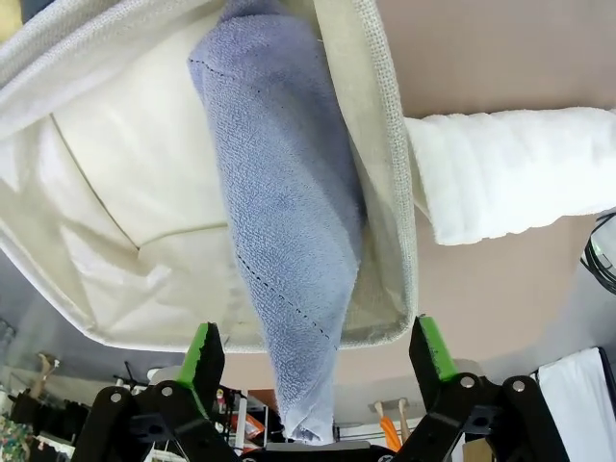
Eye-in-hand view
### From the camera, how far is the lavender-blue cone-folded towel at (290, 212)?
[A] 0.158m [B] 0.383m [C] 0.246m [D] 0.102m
[A] 0.158m

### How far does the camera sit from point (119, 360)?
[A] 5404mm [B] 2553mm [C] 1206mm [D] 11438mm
[B] 2553mm

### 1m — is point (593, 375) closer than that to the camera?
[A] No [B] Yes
[A] No

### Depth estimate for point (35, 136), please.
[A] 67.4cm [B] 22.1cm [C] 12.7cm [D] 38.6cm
[B] 22.1cm

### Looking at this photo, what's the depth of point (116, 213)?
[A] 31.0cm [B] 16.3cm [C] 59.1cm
[A] 31.0cm

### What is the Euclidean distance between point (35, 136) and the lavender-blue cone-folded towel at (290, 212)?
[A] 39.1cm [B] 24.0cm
[B] 24.0cm

